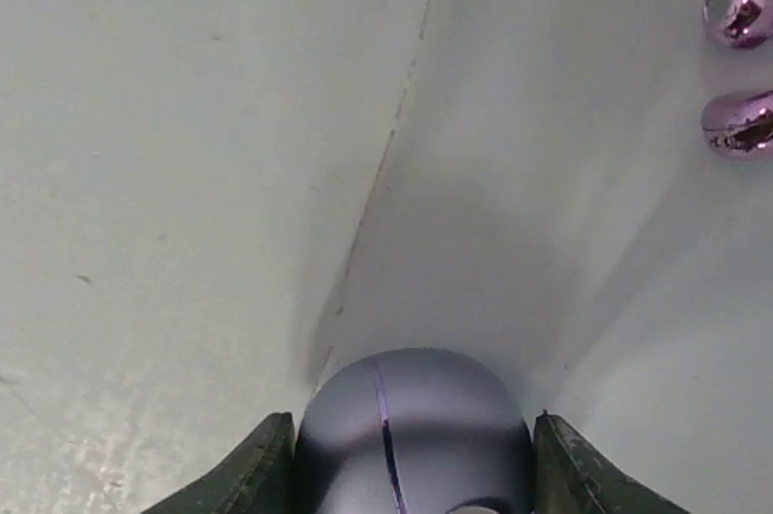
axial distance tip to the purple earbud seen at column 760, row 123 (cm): 2
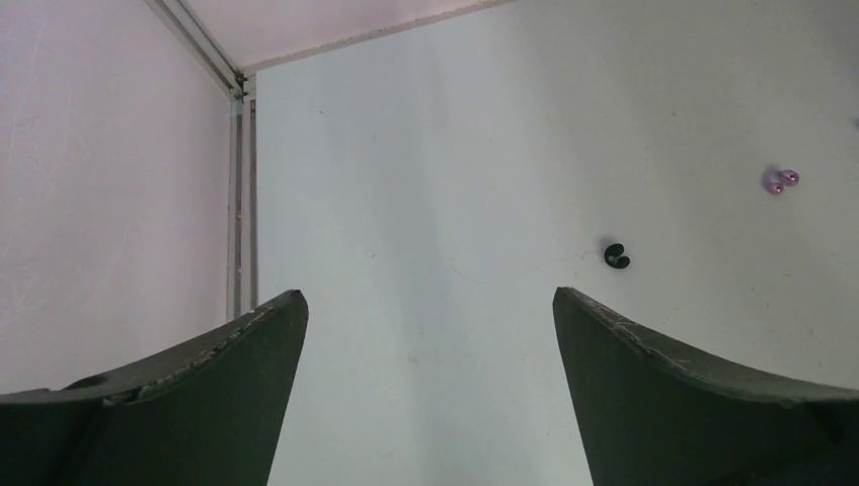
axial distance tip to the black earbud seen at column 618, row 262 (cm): 19
